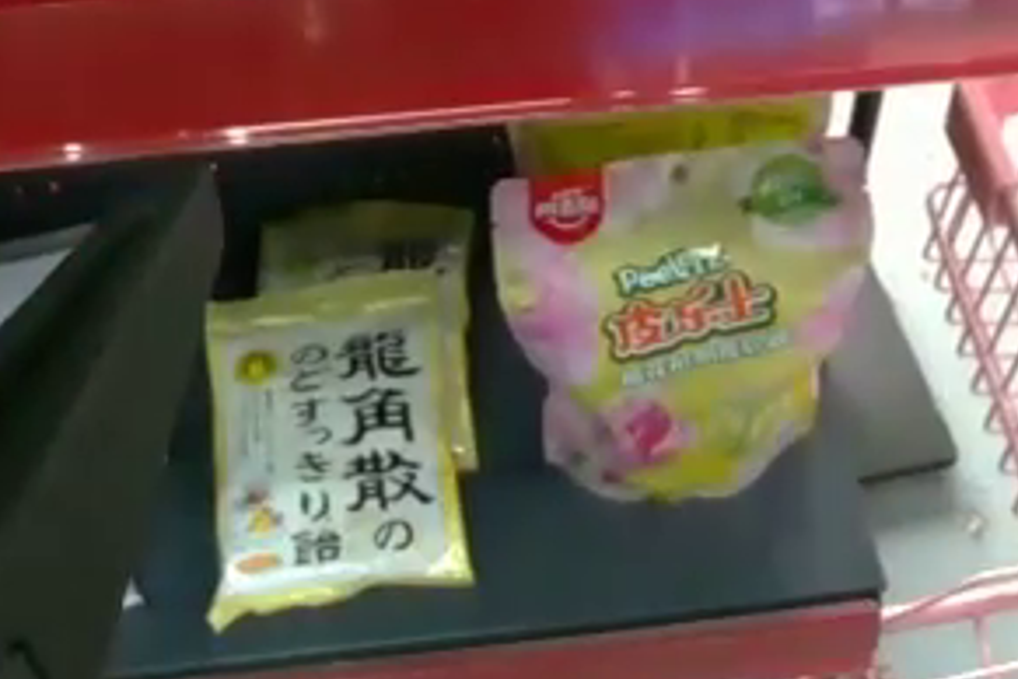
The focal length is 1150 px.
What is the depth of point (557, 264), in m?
0.515
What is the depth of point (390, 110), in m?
0.253
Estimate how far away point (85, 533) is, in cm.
8.8
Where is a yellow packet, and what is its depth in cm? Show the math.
Location: (327, 355)
Endpoints: (309, 289), (342, 599)
Size in the image = √((342 - 309)² + (599 - 289)²) = 312 px
True size ≈ 17.3 cm
Depth = focal length · true size / size in the image = 1150 · 17.3 / 312 = 63.8 cm
